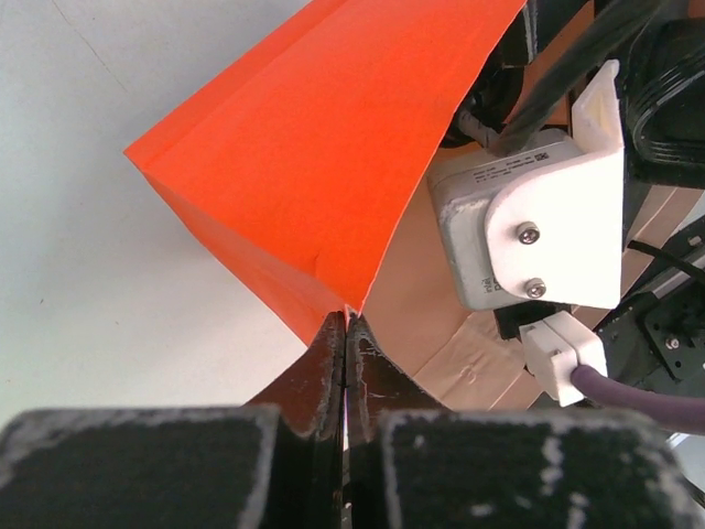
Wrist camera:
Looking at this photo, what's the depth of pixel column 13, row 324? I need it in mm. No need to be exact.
About 346 mm.
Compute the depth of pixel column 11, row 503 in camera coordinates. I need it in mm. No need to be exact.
About 30 mm.
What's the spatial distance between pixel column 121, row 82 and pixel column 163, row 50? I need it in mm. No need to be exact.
About 45 mm.
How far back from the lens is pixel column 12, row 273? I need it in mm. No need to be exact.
About 351 mm.
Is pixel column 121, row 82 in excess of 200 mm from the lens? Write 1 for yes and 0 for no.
1
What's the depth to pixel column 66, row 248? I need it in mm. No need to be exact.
About 362 mm.
